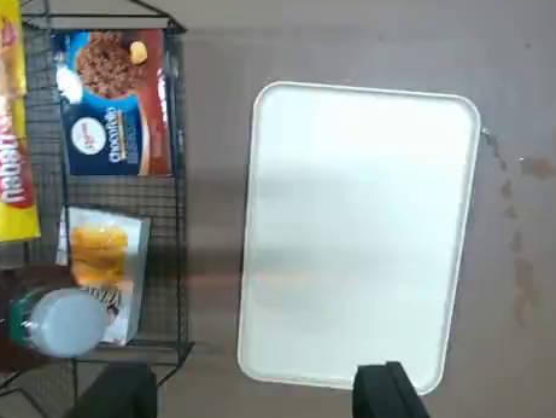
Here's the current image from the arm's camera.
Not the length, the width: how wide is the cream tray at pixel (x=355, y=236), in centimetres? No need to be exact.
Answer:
It measures about 27cm.
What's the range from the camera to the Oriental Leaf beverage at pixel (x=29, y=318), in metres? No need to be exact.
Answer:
Depth: 0.28m.
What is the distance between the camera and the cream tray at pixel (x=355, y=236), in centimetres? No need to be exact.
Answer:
Roughly 58cm from the viewpoint.
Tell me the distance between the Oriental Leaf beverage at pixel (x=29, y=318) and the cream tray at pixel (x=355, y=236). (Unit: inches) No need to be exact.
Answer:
Straight line: 15in.
